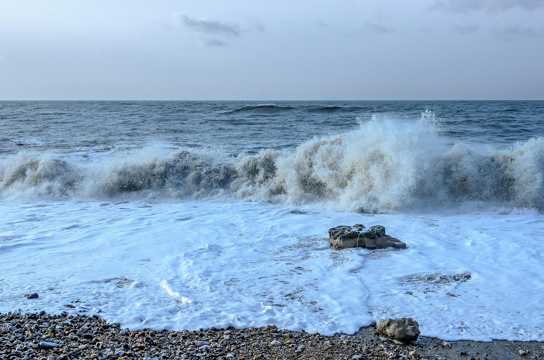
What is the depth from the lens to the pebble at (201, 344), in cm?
276.4
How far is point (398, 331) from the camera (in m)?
2.811
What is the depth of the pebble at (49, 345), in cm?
264.8
